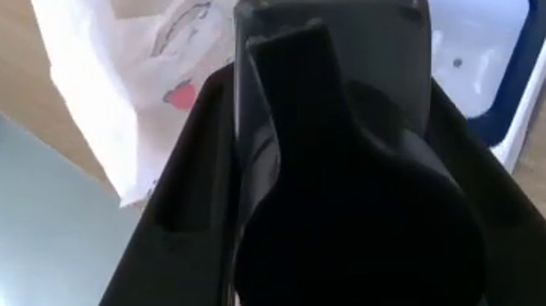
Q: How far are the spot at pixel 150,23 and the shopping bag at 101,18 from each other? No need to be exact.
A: 9cm
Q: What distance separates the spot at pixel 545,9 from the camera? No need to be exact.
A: 21cm
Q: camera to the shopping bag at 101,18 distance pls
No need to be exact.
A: 33cm
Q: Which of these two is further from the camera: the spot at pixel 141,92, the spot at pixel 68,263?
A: the spot at pixel 68,263
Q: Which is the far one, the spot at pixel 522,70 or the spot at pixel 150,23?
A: the spot at pixel 150,23
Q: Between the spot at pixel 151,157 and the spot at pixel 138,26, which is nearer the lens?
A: the spot at pixel 151,157
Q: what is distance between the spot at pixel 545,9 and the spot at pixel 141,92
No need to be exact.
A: 29cm
